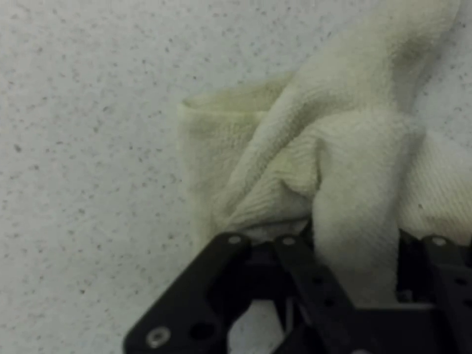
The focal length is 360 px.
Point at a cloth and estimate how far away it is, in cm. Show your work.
Pixel: (306, 144)
Opposite edges: (189, 205), (442, 137)
Size in the image = sqrt((442 - 189)^2 + (205 - 137)^2) = 262 px
Actual size: about 10.8 cm
Distance from the camera = focal length * actual size / size in the image = 360 * 10.8 / 262 = 14.8 cm
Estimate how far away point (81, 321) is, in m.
0.168
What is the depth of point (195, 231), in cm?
15.7
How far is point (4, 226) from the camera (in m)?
0.153
